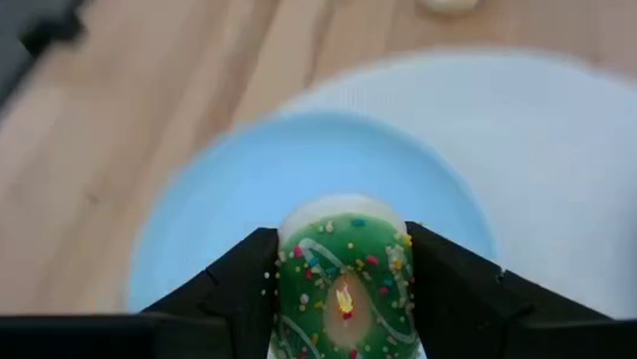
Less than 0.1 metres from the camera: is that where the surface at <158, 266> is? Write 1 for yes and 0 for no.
0
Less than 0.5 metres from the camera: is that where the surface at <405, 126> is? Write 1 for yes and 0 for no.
1
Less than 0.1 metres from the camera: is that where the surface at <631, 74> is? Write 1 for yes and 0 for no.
0
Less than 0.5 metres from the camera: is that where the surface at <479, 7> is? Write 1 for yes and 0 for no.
1
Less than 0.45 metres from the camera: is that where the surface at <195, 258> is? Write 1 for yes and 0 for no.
1
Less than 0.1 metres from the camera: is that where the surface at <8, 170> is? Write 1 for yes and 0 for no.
0
